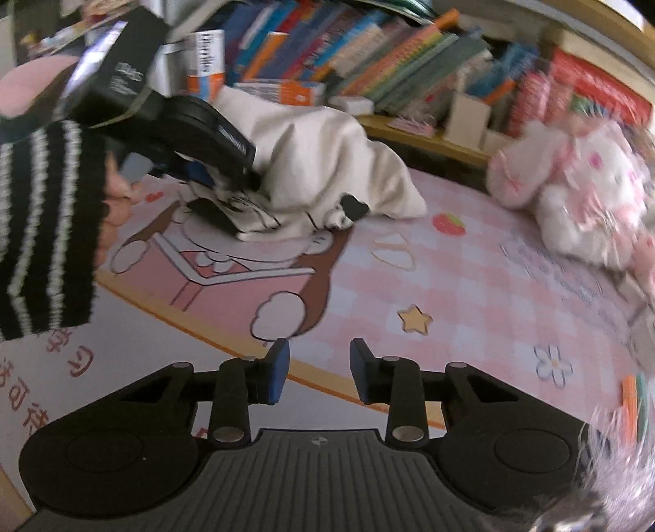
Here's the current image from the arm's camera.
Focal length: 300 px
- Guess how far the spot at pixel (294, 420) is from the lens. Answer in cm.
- Estimated at 15.7 cm.
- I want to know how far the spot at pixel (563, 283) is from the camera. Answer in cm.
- I'd estimate 24.6 cm.
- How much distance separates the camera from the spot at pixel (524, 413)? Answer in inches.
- Roughly 2.1 in.
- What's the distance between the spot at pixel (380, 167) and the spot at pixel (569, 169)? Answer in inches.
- Estimated: 8.7 in.
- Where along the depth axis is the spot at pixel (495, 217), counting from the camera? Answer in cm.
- Around 31.9 cm.
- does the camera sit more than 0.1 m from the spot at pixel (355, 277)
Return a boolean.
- True
